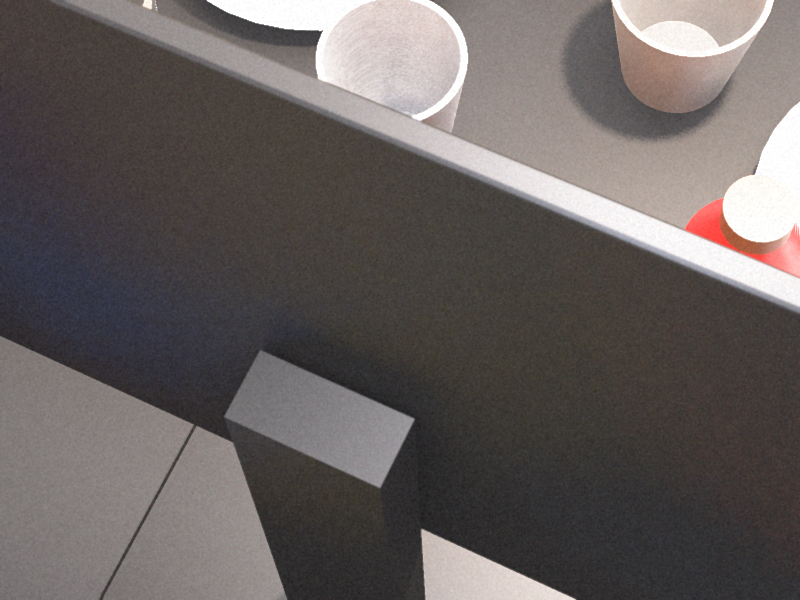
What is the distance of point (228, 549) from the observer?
86.1cm

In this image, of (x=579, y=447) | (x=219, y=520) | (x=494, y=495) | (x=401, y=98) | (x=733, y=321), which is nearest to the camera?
(x=733, y=321)

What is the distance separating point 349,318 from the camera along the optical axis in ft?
1.791

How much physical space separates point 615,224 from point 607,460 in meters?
0.150

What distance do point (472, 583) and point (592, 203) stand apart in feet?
1.500

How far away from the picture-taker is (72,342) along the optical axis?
0.714 metres

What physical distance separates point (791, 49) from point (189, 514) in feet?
1.263

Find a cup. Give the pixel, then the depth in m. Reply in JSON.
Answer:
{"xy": [689, 30], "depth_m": 0.965}

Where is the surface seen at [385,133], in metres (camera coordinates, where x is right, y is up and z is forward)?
(-0.003, 0.038, 0.427)

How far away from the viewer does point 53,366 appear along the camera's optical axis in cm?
90.8

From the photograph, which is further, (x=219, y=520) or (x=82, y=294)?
(x=219, y=520)

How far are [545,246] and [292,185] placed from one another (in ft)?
0.241

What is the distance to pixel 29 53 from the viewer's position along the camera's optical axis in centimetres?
47.9

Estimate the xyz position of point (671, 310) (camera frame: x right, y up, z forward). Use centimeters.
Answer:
(6.3, -0.2, 43.8)

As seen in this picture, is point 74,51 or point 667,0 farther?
point 667,0

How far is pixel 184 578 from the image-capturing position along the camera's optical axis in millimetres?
856

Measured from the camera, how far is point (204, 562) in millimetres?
859

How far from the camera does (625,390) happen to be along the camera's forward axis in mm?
497
